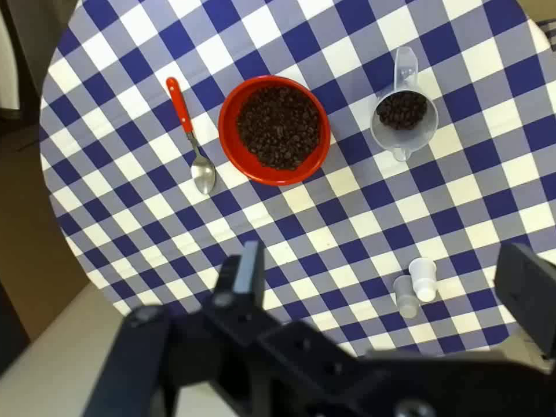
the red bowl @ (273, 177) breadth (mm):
158
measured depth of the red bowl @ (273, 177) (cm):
64
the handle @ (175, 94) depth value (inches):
25
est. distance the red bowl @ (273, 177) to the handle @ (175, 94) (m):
0.20
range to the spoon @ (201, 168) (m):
0.70
